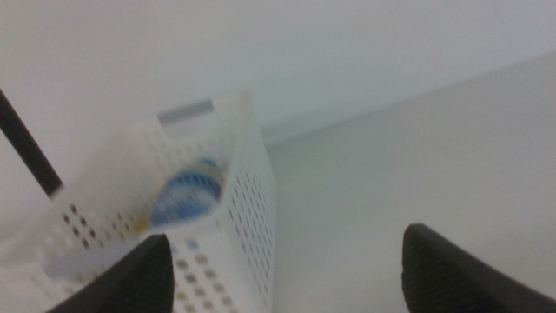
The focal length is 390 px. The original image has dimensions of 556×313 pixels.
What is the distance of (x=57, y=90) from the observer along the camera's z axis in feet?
1.960

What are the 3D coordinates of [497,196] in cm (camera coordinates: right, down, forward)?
(22.8, 4.2, 41.0)

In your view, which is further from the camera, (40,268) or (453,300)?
(40,268)

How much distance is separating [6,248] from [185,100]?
352 millimetres

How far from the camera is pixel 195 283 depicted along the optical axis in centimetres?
28.8

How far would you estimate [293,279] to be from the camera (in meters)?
0.405

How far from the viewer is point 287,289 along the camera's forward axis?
39.6cm

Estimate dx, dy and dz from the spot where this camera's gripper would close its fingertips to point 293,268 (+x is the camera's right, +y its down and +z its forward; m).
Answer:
(0.013, 0.088, 0.300)

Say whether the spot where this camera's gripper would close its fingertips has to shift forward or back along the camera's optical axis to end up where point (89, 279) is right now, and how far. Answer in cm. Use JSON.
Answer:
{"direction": "forward", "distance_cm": 15.4}

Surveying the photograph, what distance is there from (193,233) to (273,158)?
1.339ft

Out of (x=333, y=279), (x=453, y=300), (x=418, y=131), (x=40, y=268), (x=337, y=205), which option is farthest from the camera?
(x=418, y=131)

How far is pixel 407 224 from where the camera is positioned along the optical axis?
0.418 m

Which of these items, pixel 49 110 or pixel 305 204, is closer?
pixel 305 204

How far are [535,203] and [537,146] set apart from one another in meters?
0.109

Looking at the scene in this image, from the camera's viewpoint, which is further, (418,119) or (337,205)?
(418,119)

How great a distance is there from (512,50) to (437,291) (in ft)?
2.114

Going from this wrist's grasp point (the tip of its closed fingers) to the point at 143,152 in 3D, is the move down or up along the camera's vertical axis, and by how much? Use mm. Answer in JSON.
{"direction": "up", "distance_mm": 36}

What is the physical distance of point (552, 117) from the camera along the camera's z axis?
1.643 feet

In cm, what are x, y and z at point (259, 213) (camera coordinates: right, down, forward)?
(-1.8, 5.6, 38.6)

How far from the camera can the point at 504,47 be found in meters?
0.613

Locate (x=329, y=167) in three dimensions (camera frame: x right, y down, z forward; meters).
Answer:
(0.076, 0.016, 0.578)

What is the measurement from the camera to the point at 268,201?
18.16 inches

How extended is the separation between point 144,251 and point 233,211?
188 millimetres

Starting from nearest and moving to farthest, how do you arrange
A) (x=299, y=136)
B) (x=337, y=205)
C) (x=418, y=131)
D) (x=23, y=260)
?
1. (x=23, y=260)
2. (x=337, y=205)
3. (x=418, y=131)
4. (x=299, y=136)

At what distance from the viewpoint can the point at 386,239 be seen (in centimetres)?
41.1

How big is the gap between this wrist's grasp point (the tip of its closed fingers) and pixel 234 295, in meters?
0.199

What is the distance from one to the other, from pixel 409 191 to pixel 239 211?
247 millimetres
